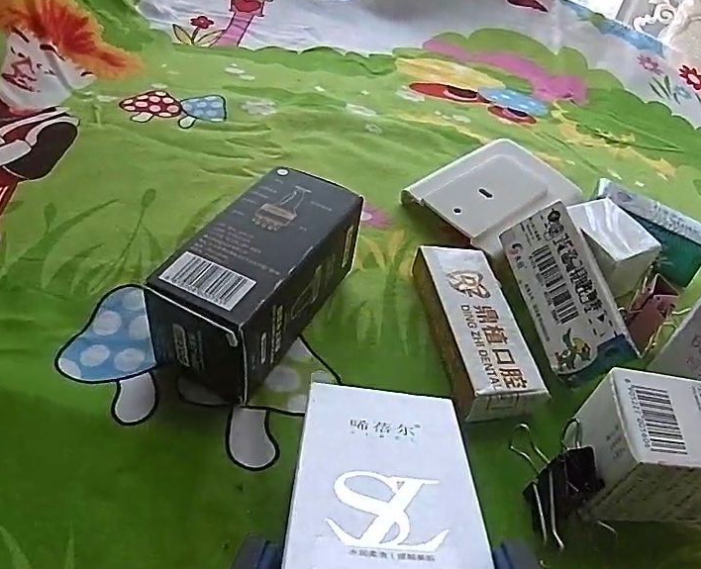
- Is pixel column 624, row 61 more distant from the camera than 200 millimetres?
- Yes.
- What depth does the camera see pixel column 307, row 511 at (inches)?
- 4.5 inches.
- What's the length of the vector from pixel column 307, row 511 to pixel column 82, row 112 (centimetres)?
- 29.9 centimetres.
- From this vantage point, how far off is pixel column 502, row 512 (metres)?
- 0.189 metres.
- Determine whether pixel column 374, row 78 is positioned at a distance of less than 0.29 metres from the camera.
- No.
